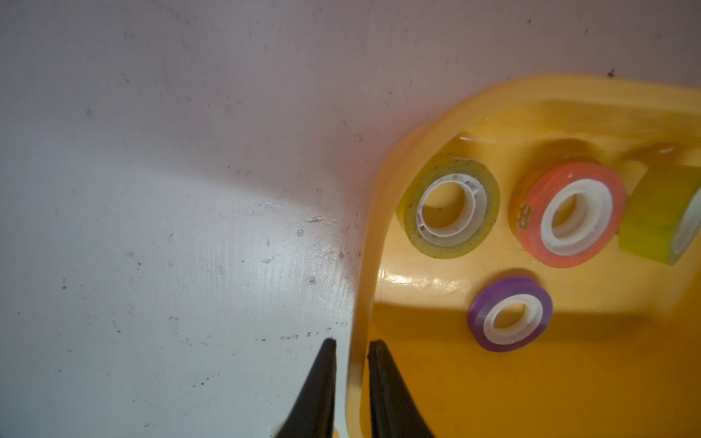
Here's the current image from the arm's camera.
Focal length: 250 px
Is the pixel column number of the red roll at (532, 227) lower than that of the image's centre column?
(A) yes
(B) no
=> (B) no
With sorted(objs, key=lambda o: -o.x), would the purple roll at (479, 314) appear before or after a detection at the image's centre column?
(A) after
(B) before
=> (B) before
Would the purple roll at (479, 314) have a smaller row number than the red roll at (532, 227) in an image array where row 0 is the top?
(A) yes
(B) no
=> (B) no
